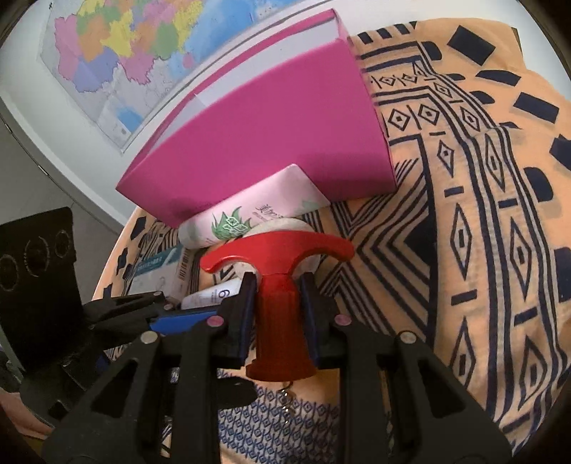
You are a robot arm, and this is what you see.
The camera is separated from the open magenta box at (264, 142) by 4.8 inches.
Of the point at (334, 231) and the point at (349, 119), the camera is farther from the point at (334, 231).
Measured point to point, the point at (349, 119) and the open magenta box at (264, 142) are 2.0 inches apart.
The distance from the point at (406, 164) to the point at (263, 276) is 5.1 inches.
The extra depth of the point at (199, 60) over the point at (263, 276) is 8.0 inches.
